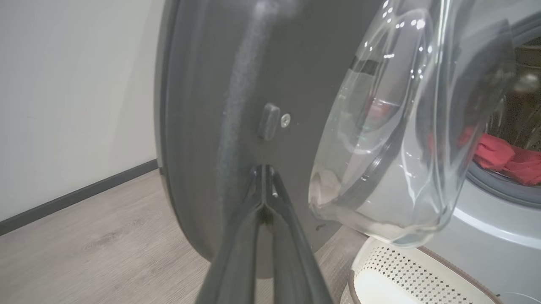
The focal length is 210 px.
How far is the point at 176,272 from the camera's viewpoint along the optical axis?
1.821ft

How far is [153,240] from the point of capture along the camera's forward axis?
621 millimetres

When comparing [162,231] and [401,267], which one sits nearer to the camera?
[401,267]

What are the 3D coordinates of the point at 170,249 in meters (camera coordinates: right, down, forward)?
(-0.293, 0.263, 0.605)

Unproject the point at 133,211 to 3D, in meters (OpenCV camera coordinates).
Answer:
(-0.469, 0.177, 0.699)

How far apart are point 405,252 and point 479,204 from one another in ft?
0.657

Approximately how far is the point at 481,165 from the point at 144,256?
0.886 metres

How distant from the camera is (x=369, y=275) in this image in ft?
1.901

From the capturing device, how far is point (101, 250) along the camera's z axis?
22.73 inches

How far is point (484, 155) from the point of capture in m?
0.452

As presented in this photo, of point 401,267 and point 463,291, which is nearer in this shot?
point 463,291

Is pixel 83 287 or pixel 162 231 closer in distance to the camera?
pixel 83 287

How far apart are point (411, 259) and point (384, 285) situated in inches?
4.33

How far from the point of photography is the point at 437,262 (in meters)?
0.477

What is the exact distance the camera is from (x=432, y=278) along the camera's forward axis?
1.627 feet

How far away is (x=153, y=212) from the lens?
703 millimetres

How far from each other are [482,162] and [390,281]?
0.384 metres

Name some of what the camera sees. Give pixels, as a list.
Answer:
- washing machine door [211, 105]
